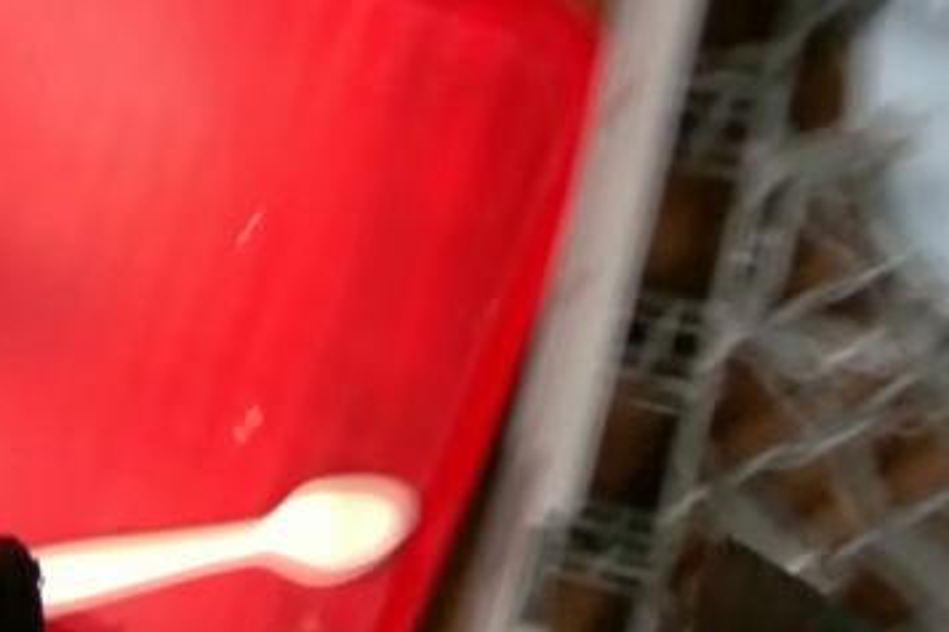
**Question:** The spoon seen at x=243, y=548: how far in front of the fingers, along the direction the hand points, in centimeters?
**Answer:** 18.0 cm.

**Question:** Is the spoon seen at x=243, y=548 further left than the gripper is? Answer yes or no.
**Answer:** Yes.

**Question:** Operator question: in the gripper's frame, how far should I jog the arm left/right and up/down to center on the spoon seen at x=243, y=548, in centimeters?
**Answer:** 4.7 cm left, 16.1 cm down.

